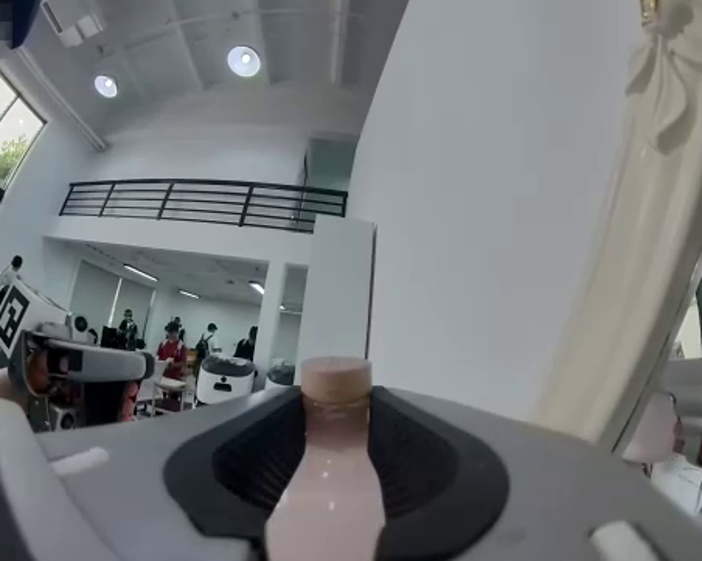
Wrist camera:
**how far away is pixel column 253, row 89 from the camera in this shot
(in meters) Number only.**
3.867

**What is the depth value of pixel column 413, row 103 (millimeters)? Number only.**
558

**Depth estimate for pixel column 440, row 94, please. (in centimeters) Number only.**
38.1

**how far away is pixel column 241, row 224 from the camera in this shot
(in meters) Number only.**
3.233

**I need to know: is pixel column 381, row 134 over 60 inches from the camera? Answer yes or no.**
no

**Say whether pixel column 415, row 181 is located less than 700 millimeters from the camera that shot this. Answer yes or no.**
yes

